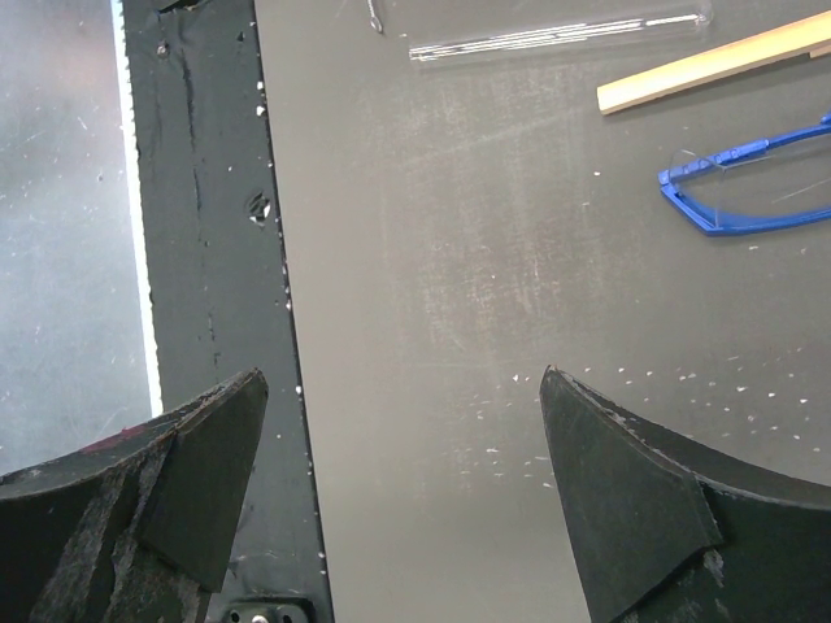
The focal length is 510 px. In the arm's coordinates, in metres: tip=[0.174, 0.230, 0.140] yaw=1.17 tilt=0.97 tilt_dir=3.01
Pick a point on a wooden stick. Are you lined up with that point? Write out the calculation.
Wooden stick: at (809, 35)
Where the gripper would land if it went straight down: (496, 365)
Gap right in the image ~ 0.137 m
Gap up in the image ~ 0.142 m
Image right, in the arm's axes = (cos(yaw), sin(yaw)) = (cos(1.17), sin(1.17)) = (0.390, 0.921)
Image up, in the arm's axes = (-sin(yaw), cos(yaw)) = (-0.921, 0.390)
Move = gap right * image right + gap up * image up = 0.137 * (0.390, 0.921) + 0.142 * (-0.921, 0.390) = (-0.077, 0.182) m
New position = tip + move = (0.174, 0.230) + (-0.077, 0.182) = (0.097, 0.412) m
Length of the move = sqrt((-0.077)**2 + 0.182**2) = 0.198 m
Lined up (within 0.02 m)? 0.198 >= 0.02, so no
